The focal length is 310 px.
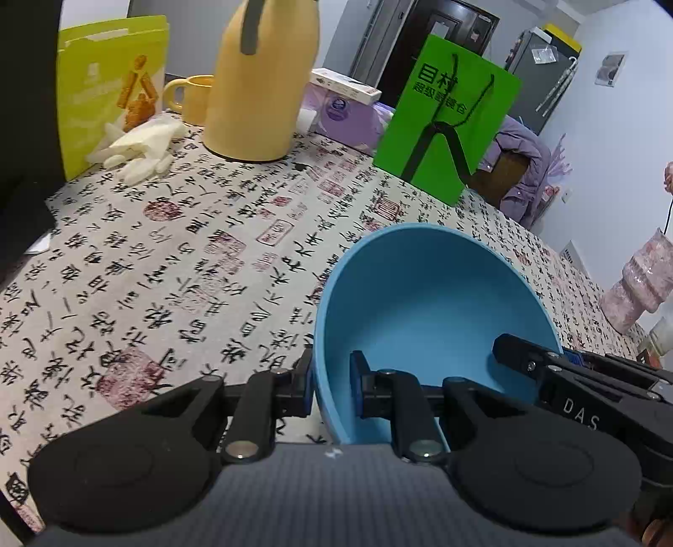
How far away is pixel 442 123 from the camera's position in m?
0.468

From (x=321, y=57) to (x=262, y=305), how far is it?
275.9cm

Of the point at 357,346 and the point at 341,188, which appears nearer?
the point at 357,346

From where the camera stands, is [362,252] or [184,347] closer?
[362,252]

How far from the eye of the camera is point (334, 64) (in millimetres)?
2460

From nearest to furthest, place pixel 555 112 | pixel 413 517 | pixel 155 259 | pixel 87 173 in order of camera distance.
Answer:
pixel 413 517 → pixel 155 259 → pixel 87 173 → pixel 555 112

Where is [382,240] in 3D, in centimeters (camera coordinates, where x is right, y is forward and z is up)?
(2.4, 15.8, 2.0)

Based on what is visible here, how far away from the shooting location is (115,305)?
216 mm

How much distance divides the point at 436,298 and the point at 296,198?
0.834 ft

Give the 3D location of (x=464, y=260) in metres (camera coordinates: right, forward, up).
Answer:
(0.079, 0.180, 0.012)

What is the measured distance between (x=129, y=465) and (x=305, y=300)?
0.247m

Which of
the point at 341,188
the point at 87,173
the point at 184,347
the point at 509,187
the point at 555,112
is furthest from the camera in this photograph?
the point at 555,112

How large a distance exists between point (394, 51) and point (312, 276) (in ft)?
15.871

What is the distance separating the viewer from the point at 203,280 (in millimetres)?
266

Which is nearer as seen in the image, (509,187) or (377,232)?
(377,232)

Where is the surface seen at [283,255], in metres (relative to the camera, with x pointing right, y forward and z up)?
(-0.052, 0.318, 0.025)

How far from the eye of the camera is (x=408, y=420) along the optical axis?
0.071m

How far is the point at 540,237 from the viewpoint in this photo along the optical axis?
1.684m

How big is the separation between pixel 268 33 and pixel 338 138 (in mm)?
300

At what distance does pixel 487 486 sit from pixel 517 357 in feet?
0.442

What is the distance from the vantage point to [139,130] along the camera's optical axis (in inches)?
13.63

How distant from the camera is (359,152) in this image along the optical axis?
0.579 m

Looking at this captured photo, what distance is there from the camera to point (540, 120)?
87.27 inches
